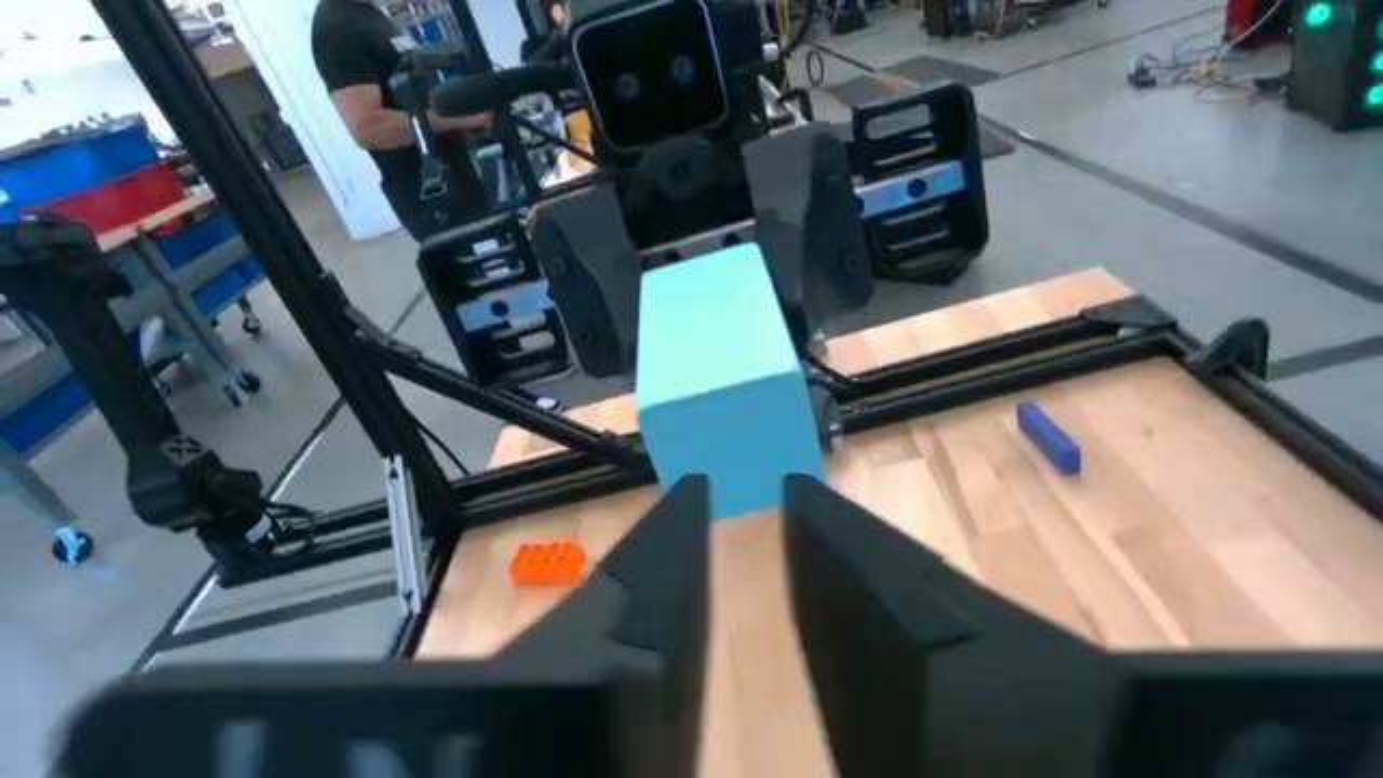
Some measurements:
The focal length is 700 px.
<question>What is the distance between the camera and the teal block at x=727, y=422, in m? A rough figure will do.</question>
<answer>Depth: 0.12 metres.</answer>
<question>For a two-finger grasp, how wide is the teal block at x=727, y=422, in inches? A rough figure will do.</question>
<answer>Approximately 1 inch.</answer>
